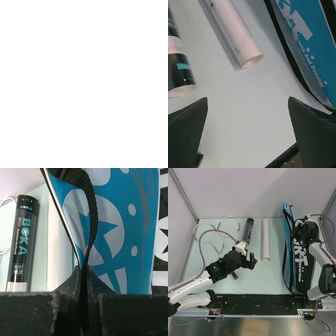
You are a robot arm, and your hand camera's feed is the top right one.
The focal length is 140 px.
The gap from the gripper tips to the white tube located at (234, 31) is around 25.0 cm.
